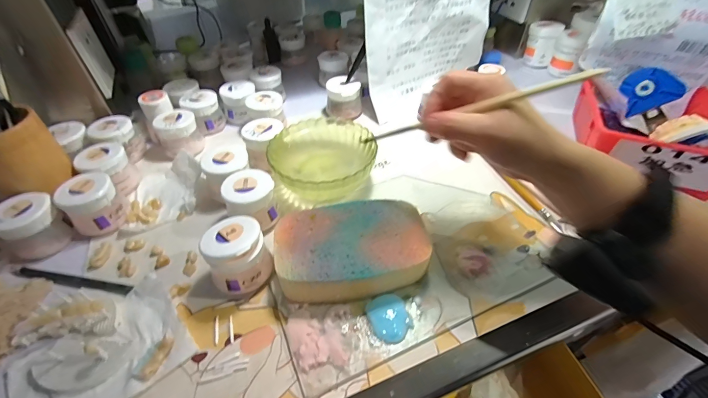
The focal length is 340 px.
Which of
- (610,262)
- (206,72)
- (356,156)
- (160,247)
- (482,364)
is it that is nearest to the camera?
(610,262)

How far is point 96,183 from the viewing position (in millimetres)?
348

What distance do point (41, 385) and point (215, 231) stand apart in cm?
16.3

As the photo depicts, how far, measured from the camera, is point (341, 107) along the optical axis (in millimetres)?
504

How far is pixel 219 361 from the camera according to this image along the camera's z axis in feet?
0.856

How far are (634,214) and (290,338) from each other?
0.881ft

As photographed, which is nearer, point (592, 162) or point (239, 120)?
point (592, 162)

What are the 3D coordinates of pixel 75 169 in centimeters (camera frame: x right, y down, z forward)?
(-31.1, -3.3, 37.6)

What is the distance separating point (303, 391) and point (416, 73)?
452 millimetres

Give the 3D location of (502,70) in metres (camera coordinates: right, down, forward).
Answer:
(0.216, -0.187, 0.492)

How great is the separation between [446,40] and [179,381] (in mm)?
531

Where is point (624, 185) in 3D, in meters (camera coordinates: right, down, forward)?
(0.189, -0.010, 0.236)

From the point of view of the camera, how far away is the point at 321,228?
12.21 inches

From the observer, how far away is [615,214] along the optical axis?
0.237 metres

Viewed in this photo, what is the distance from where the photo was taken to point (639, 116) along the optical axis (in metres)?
0.435

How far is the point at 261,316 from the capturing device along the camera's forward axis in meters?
0.288

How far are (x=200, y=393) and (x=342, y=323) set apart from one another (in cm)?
11.5

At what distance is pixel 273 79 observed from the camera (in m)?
0.529

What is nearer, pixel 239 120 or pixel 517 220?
pixel 517 220

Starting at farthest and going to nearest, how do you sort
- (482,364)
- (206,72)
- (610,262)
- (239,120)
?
(206,72), (239,120), (482,364), (610,262)

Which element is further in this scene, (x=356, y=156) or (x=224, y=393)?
(x=356, y=156)

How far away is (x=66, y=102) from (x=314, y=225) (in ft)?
1.385

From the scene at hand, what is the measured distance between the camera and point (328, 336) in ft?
0.884
